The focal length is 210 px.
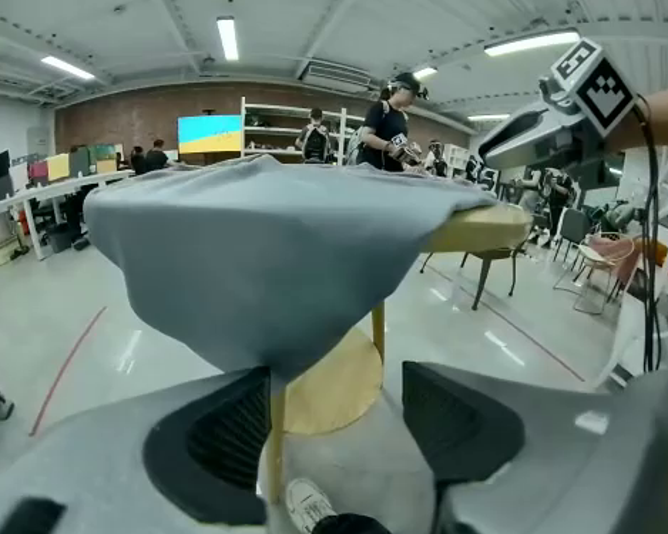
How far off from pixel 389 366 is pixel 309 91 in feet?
17.39

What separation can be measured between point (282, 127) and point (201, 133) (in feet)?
5.46

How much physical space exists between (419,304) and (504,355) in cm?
57.2

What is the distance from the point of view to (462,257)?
2.12 metres

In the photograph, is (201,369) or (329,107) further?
(329,107)

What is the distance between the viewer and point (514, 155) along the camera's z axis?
186 mm

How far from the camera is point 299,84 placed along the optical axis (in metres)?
3.74

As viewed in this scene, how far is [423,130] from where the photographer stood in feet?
16.51

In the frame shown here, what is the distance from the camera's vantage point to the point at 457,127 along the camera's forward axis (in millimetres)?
5169

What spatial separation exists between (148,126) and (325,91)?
151.85 inches

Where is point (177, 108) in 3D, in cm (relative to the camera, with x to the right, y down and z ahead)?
(-318.4, -320.2, 317.7)

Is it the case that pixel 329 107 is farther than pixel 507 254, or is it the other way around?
pixel 329 107

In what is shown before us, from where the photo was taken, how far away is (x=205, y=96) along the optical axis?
3.28 m

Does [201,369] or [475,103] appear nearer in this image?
[201,369]

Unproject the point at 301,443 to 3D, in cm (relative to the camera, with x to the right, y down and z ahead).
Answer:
(-10.4, 56.7, 57.7)

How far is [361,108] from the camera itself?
4368mm

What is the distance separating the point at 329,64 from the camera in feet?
10.12

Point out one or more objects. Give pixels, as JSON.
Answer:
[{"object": "pants", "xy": [252, 259]}]
